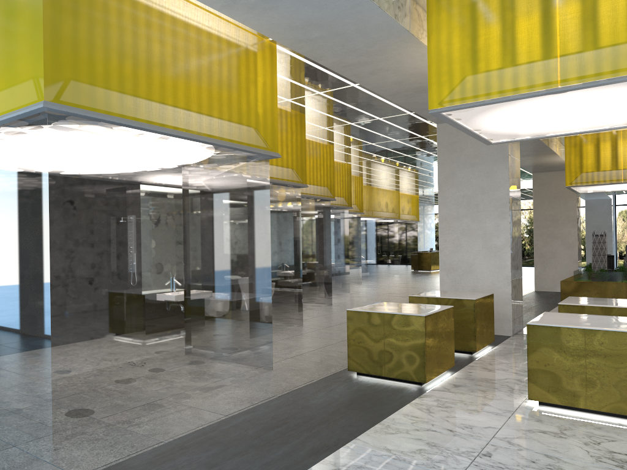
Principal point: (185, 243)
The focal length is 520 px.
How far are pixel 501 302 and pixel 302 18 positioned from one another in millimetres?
9359

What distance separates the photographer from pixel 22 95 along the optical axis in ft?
20.3

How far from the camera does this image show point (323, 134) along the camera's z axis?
17274mm

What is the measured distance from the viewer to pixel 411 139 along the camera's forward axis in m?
18.3

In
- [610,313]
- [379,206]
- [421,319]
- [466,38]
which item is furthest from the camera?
[379,206]

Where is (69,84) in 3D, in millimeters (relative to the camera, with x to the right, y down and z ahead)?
(-1370, -1869, 6148)

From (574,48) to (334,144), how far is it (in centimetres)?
1287

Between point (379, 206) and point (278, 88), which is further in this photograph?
point (379, 206)

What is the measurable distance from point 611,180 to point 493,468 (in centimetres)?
1699

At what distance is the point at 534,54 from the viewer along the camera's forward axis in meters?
6.60

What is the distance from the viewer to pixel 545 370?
7046 mm

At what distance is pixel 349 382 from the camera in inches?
338

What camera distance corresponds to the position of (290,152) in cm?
1396

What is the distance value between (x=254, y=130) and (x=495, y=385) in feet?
18.5

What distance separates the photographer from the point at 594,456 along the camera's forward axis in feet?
18.1

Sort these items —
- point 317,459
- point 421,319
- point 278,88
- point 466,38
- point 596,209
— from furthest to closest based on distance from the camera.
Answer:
point 596,209 → point 278,88 → point 421,319 → point 466,38 → point 317,459

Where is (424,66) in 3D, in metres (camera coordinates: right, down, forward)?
(4.17, -3.09, 9.14)

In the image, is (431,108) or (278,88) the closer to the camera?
(431,108)

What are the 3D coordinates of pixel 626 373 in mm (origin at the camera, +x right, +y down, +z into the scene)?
(5454, 1624, 6492)

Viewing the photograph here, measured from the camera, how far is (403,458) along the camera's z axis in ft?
18.2

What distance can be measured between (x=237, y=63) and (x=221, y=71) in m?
0.51

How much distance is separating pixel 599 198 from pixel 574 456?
43.1 m

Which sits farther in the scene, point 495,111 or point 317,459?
point 495,111
